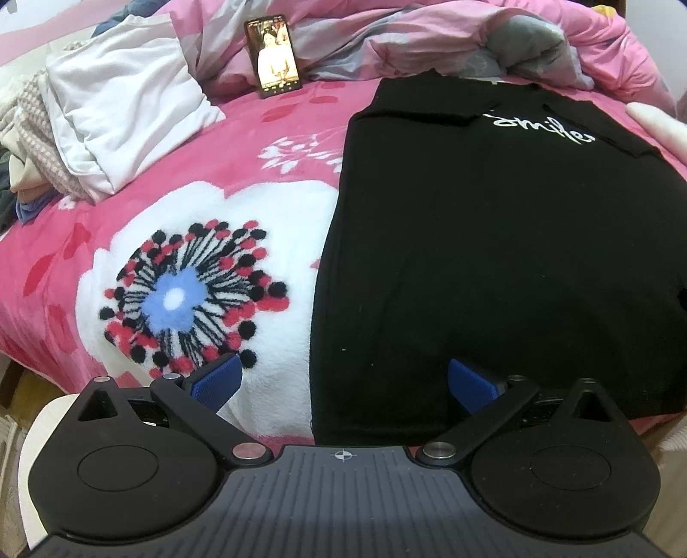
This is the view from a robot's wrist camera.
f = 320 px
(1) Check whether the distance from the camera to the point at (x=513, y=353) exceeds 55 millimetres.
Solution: Yes
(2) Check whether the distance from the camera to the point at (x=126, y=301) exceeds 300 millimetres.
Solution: No
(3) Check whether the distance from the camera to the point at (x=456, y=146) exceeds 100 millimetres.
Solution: Yes
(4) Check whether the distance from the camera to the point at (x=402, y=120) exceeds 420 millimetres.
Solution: No
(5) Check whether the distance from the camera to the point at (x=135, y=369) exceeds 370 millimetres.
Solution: No
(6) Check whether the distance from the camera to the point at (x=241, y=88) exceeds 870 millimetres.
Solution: No
